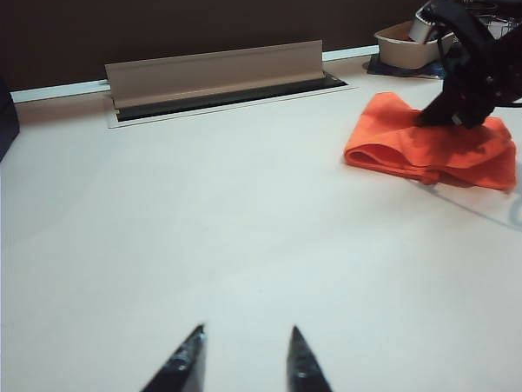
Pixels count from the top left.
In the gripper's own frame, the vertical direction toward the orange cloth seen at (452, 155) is down.
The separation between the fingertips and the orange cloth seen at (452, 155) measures 14.5 inches.
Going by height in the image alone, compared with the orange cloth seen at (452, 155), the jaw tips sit lower.
